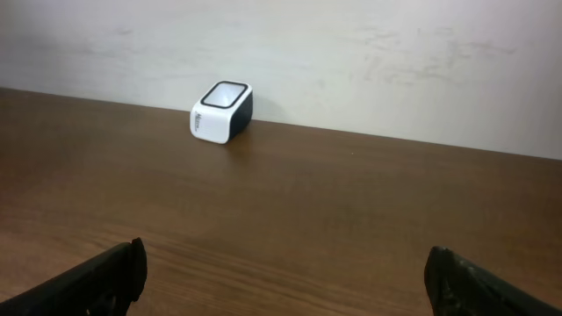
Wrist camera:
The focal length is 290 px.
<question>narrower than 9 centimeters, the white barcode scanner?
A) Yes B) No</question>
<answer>B</answer>
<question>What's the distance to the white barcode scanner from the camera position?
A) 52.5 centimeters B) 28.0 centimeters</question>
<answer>A</answer>
